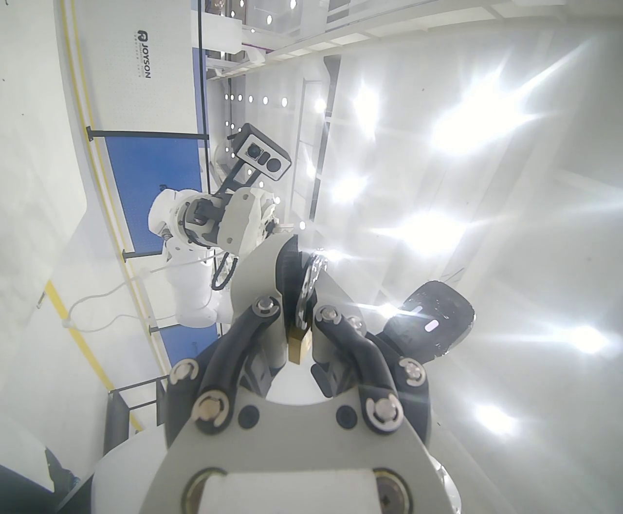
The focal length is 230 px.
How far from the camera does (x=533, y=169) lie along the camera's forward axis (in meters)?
3.243

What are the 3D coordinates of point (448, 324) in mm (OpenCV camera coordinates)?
(359, 165, 557)

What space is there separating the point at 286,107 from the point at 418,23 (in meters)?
3.350

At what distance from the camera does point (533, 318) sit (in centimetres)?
301.3

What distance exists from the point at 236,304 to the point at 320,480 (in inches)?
2.71

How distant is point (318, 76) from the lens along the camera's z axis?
16.913 ft

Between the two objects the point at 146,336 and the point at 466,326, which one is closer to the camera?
the point at 466,326

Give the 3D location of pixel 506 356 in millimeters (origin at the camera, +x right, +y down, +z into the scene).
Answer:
(2960, 1435, 3184)

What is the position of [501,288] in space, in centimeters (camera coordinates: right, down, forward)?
(323.7, 51.5, 364.4)

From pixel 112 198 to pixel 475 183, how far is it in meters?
5.295

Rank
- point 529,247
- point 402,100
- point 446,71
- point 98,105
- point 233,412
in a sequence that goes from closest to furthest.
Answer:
1. point 233,412
2. point 98,105
3. point 529,247
4. point 446,71
5. point 402,100

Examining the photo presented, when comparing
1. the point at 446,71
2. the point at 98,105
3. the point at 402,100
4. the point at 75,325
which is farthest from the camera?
the point at 402,100

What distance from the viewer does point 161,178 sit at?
2.543 meters

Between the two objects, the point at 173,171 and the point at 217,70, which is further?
the point at 217,70

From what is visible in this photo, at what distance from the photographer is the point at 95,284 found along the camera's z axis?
2079 mm

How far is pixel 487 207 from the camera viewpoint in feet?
12.630

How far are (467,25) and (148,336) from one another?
721.1 cm

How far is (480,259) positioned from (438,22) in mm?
3978

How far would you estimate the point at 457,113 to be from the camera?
3758mm

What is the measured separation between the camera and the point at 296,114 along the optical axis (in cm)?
576.8

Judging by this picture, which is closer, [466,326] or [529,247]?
[466,326]

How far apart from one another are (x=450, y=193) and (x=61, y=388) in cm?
539.3

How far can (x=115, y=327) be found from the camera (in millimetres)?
2381
